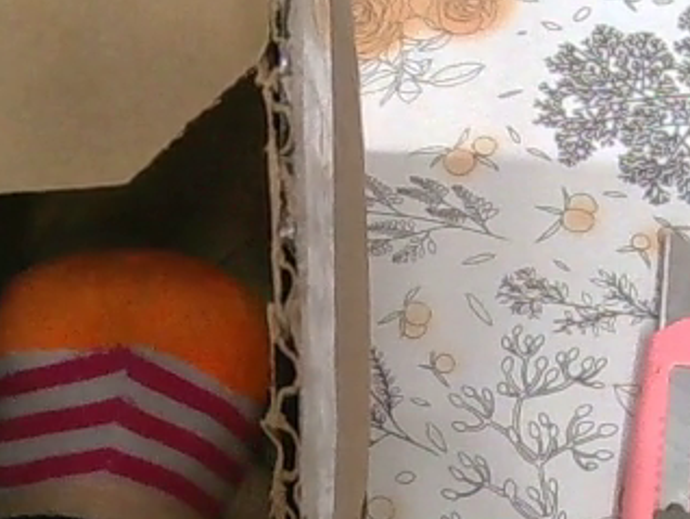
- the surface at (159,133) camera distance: 14.5 cm
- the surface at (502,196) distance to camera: 31.6 cm
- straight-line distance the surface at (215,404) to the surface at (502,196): 14.6 cm
